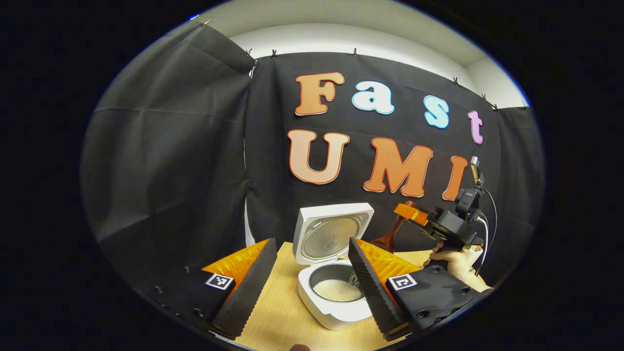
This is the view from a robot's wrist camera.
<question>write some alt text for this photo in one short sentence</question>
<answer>a gripper reaches toward an open white rice cooker on a wooden table, with colorful letters on a black curtain behind it.</answer>
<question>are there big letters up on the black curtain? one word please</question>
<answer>yes</answer>
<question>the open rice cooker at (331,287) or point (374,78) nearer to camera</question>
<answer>open rice cooker at (331,287)</answer>
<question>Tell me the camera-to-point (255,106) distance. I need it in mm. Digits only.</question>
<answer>860</answer>
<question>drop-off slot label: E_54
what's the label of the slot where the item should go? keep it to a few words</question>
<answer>slot E_54</answer>
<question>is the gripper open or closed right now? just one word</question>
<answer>open</answer>
